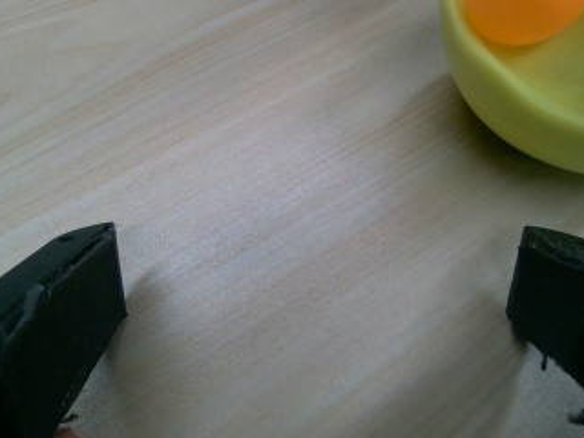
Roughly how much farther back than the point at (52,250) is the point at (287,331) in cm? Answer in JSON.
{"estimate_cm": 2.4}

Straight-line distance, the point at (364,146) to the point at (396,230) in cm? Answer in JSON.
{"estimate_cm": 2.9}

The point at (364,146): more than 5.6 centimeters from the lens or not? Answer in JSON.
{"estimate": true}

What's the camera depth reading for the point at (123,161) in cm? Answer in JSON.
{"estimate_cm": 11.6}

